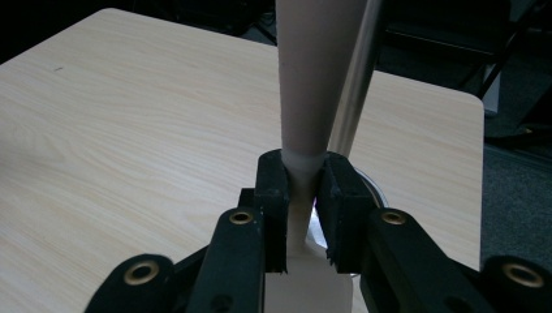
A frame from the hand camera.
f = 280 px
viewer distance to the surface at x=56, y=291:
28 centimeters
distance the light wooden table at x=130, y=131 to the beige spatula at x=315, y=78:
41 centimeters
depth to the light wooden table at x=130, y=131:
41 centimeters
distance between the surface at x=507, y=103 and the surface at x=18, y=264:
182 centimeters
